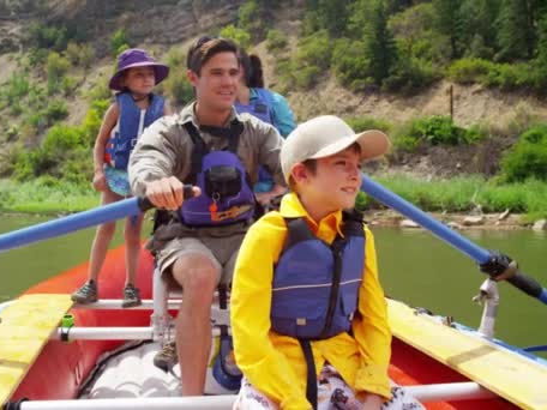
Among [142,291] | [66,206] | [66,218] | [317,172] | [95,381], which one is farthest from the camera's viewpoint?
[66,206]

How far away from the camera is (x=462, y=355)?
6.73ft

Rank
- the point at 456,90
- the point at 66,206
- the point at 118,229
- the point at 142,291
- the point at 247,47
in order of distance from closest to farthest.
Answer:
the point at 142,291
the point at 118,229
the point at 66,206
the point at 456,90
the point at 247,47

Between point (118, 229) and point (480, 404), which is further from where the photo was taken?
point (118, 229)

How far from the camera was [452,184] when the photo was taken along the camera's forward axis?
15.3 meters

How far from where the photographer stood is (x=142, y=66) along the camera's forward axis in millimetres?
2992

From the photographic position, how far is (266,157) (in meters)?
2.24

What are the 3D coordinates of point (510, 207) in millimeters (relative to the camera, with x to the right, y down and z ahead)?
(4440, 56, 13324)

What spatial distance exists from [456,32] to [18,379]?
79.2ft

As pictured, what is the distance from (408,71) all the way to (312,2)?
10495 millimetres

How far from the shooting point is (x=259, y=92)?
3188 mm

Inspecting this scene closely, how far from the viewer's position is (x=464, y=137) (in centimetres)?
1856

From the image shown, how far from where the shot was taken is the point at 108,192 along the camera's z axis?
3037 millimetres

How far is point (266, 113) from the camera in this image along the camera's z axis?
3.13m

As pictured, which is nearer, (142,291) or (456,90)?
(142,291)

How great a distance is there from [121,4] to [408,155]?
2662 centimetres

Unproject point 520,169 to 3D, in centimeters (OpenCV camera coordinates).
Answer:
(531, -76, 1534)

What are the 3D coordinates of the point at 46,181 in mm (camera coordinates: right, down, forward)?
(-7842, -807, 23727)

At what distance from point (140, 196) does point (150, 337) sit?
2.49ft

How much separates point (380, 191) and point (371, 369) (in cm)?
94

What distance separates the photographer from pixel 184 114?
7.16 ft

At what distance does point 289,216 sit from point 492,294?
3.54 feet

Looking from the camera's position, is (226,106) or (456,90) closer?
(226,106)
